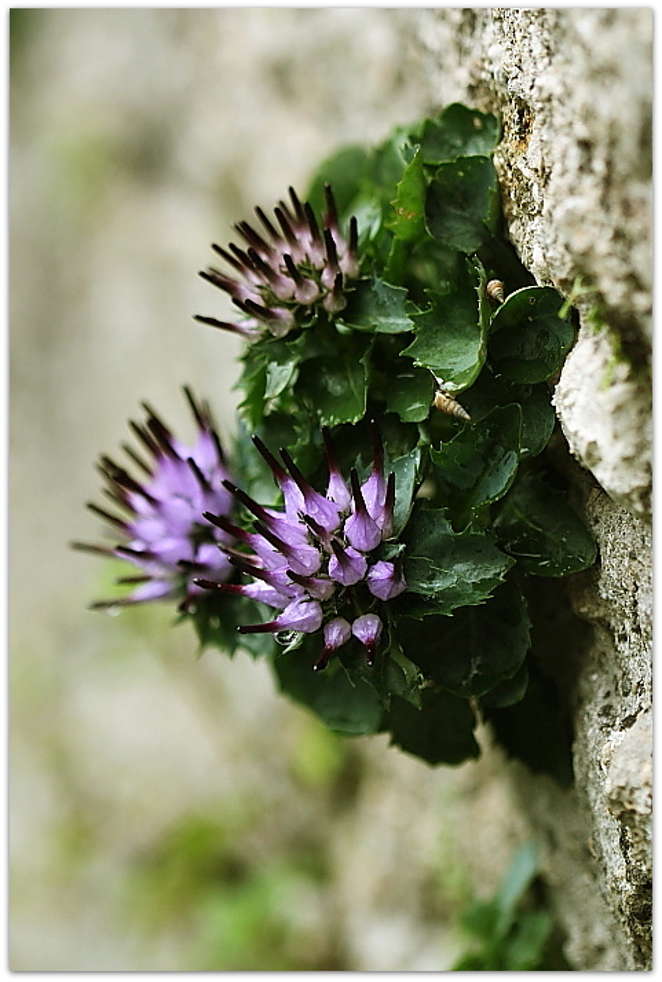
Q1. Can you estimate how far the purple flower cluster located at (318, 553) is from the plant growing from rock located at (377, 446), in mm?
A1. around 24 mm

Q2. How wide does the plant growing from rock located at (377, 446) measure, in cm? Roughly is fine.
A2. around 13 cm

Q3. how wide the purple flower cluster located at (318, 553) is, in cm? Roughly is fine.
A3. around 5 cm

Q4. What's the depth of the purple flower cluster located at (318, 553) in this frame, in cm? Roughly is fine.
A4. around 27 cm

